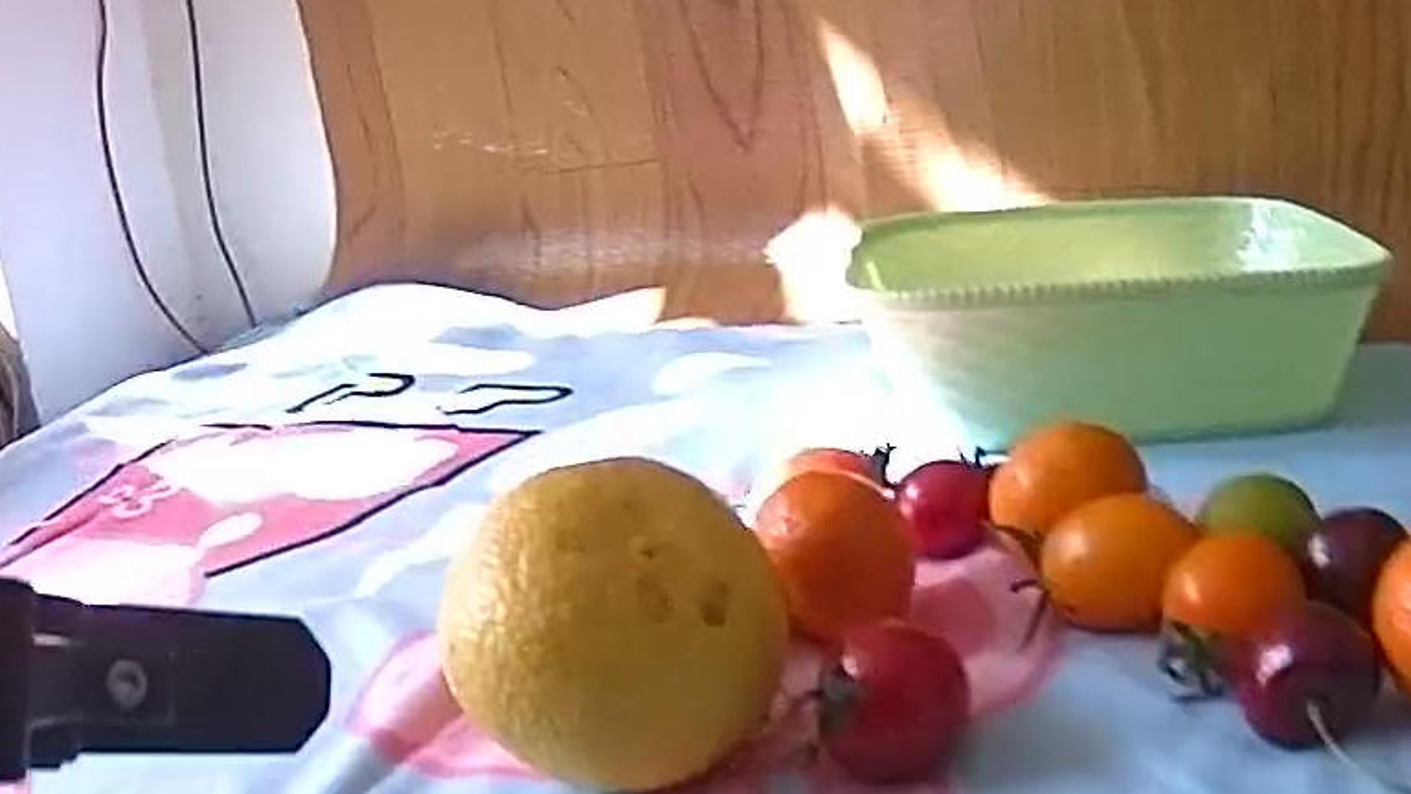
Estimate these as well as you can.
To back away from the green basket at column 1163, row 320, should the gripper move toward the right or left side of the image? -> left
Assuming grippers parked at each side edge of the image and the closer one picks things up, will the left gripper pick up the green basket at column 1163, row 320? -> no
